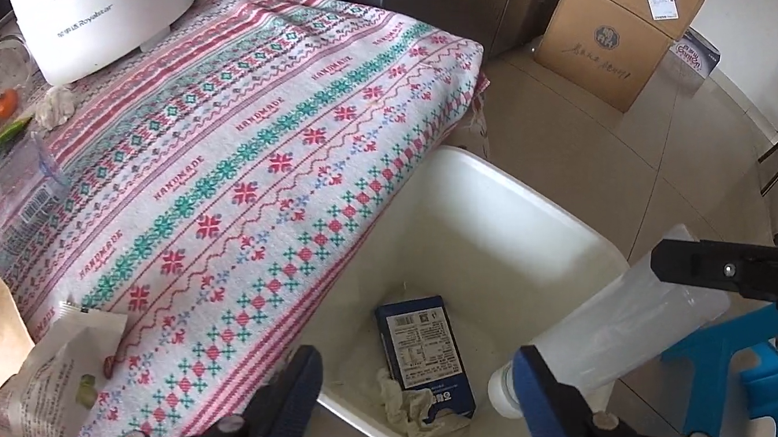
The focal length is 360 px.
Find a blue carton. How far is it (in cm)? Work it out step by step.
Pixel: (423, 356)
Endpoints: (405, 301), (440, 411)
Apparent size = sqrt((440 - 405)^2 + (411 - 301)^2) = 115 px
Actual size ≈ 14.8 cm
Depth = focal length * actual size / apparent size = 360 * 14.8 / 115 = 46.3 cm
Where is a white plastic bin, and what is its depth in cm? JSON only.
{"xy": [468, 236], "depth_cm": 35.8}
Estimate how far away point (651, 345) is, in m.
0.142
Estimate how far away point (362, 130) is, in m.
0.208
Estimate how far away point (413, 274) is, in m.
0.460
